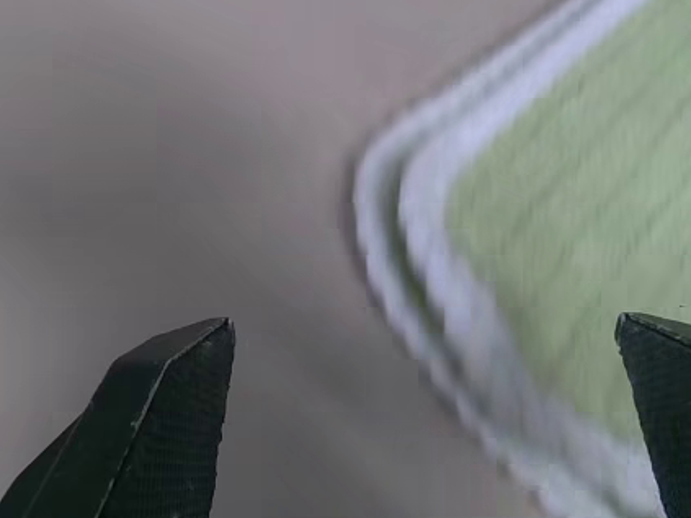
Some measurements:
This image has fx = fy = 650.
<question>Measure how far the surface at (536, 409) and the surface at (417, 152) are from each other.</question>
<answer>6.3 cm</answer>
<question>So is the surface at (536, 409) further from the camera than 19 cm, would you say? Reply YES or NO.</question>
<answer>NO</answer>
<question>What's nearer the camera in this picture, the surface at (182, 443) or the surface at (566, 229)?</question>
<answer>The surface at (182, 443)</answer>
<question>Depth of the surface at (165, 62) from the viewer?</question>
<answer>14.4 cm</answer>
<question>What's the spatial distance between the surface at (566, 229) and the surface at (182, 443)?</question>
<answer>10.5 cm</answer>
